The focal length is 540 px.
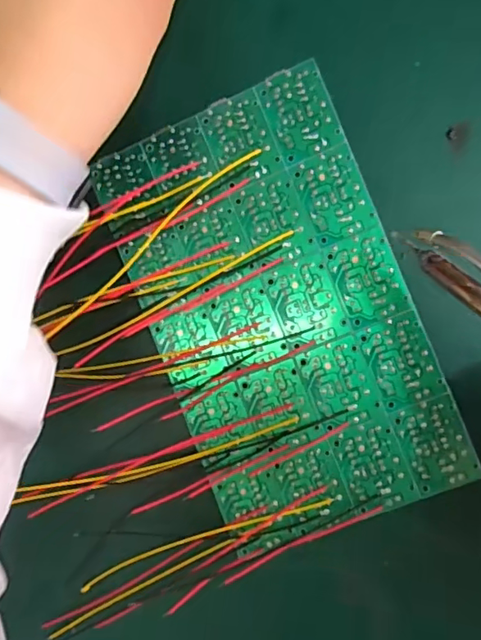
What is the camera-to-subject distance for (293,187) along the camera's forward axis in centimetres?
21.3

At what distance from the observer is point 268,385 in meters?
0.216

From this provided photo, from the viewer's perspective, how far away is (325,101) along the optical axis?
209 millimetres

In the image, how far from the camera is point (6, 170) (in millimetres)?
157

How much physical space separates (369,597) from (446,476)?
0.222 ft

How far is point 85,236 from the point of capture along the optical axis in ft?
0.737

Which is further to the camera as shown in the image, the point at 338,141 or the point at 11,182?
the point at 338,141

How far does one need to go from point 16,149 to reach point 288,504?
158mm

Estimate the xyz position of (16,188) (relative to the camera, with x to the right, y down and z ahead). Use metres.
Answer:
(-0.064, -0.038, 0.160)

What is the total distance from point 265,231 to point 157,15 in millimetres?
83

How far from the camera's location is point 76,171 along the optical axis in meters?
0.175

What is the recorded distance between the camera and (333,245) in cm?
21.0

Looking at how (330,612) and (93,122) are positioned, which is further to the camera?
(330,612)

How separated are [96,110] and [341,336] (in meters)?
0.118

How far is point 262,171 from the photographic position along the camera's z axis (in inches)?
8.46

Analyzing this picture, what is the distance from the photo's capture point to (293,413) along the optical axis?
0.214 metres

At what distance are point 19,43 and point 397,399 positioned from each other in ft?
0.560

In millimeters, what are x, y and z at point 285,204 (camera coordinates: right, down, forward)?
(19, -46, 214)

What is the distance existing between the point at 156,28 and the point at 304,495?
17.9 cm

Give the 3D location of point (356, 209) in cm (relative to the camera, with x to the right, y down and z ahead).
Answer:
(4.6, -4.3, 20.8)

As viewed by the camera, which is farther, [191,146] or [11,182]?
[191,146]
